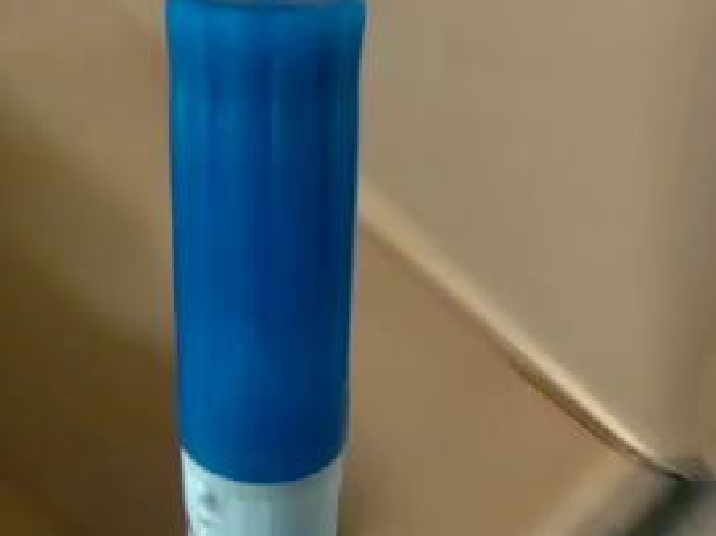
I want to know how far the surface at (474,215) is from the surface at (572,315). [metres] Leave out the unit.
0.025

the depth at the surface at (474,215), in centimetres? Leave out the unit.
15.9

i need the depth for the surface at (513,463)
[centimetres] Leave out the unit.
26.2

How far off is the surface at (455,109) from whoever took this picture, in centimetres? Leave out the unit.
16.4

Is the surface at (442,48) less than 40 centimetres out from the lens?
Yes.

